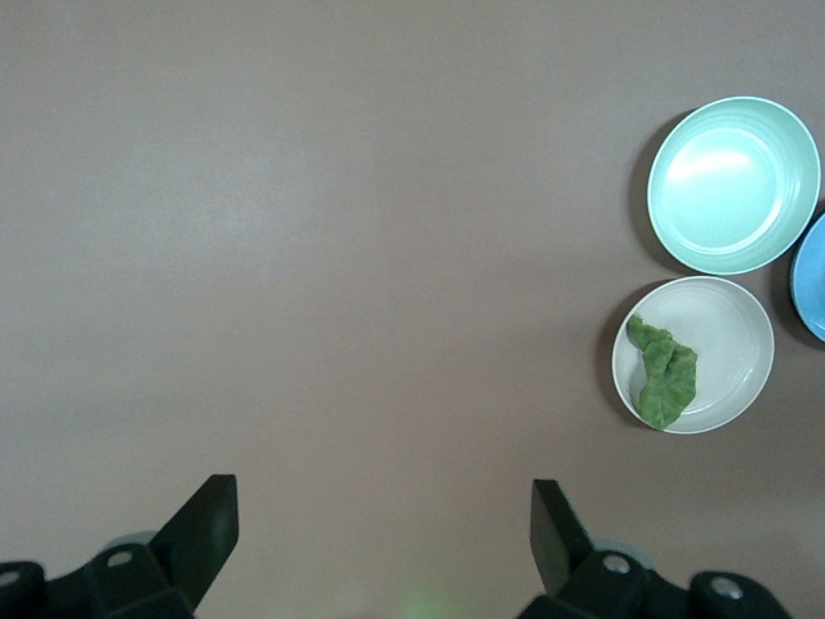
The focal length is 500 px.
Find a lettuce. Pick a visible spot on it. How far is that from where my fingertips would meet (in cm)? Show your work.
Where the fingertips would meet: at (385, 504), depth ≈ 16.4 cm
Lettuce: at (665, 372), depth ≈ 61.1 cm
Forward = object depth − fingertip depth = 61.1 − 16.4 = 44.7 cm
Right of the fingertips ≈ 31.6 cm
Down from the fingertips ≈ 0.8 cm
Total distance = √(forward² + right² + down²) = √(44.7² + 31.6² + 0.8²) = 54.7 cm
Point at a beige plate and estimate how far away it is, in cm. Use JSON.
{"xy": [739, 342], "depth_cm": 61.9}
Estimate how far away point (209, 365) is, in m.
0.623
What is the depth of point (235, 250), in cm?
59.7
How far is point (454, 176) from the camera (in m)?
0.583
